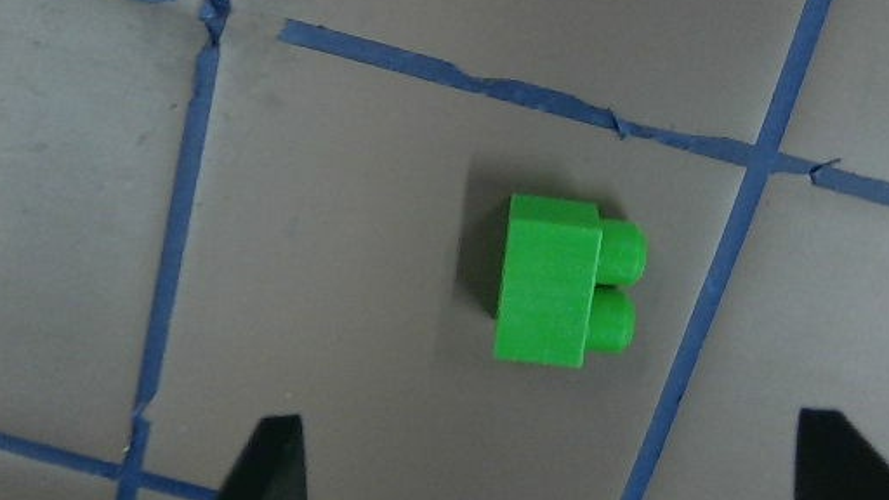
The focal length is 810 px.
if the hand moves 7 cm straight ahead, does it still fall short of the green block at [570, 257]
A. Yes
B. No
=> A
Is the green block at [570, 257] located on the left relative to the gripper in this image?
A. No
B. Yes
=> A
